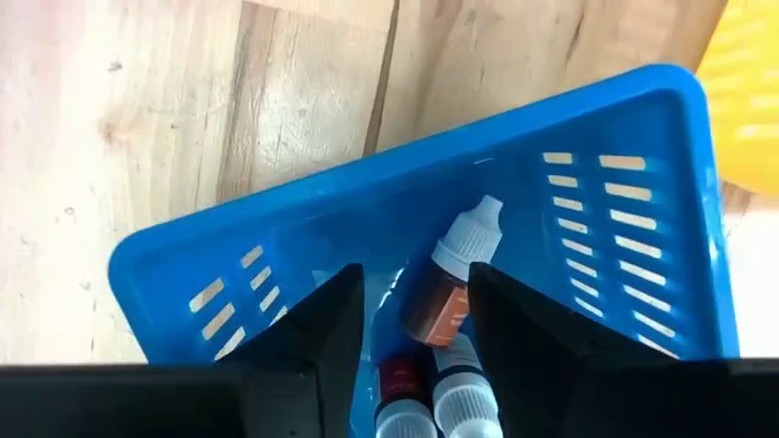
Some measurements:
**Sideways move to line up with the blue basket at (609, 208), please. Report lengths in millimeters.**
right by 44

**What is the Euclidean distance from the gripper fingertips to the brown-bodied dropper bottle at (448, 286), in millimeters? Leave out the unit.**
11

